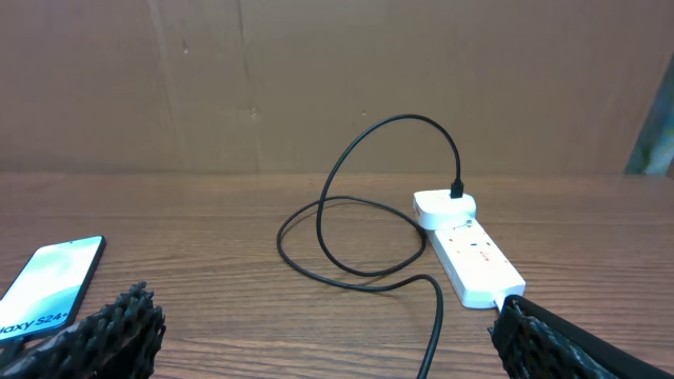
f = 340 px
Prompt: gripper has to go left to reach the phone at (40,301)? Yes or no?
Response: yes

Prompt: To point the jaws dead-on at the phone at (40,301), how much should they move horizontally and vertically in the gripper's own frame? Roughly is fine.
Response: You'd move 30 centimeters left and 18 centimeters down.

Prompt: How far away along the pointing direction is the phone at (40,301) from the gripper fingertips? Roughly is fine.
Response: 19 centimeters in the pointing direction.

